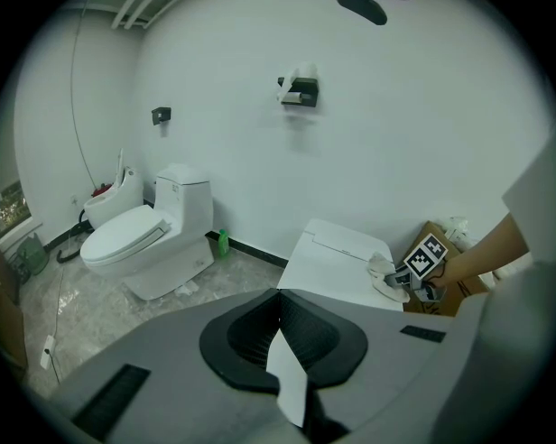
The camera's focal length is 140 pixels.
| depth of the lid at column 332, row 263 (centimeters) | 42.1 |
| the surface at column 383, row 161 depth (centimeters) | 51.0 |
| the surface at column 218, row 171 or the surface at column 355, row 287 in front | surface at column 355, row 287 |
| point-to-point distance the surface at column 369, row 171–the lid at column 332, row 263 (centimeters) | 47.9 |
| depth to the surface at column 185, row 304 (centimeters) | 63.6 |
